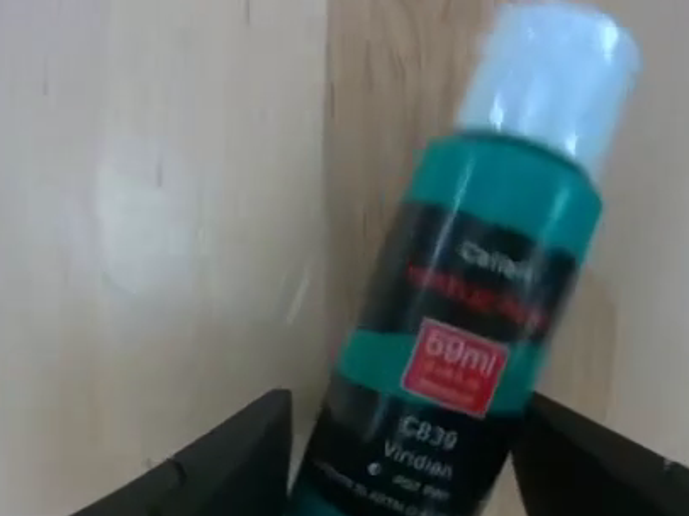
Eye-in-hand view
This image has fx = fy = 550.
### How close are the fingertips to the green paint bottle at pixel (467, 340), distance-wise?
1.3 in

